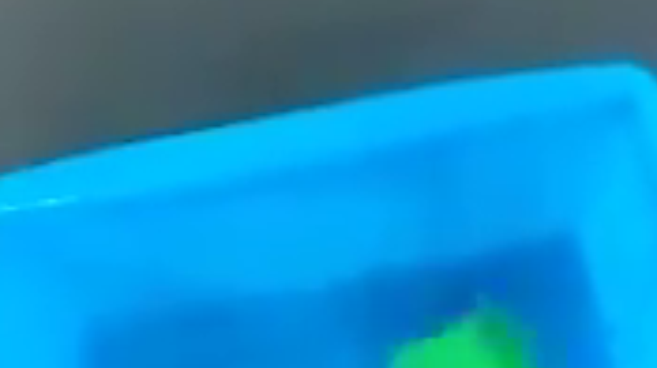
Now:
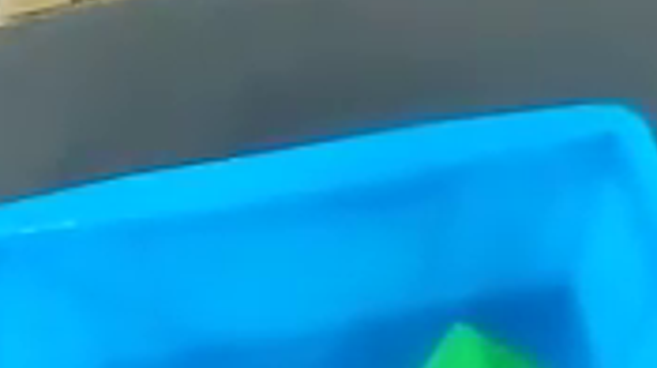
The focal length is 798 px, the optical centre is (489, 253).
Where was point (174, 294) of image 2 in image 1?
[166, 269]
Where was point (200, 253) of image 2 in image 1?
[192, 230]
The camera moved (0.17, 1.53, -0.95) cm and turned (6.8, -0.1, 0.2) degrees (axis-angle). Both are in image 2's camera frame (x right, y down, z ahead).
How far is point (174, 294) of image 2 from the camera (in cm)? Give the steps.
In image 1: (166, 269)
Lens distortion: too large to triangulate
Depth ~ 19.1 cm
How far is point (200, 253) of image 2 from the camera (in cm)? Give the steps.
In image 1: (192, 230)
Lens distortion: too large to triangulate
Depth ~ 18.0 cm
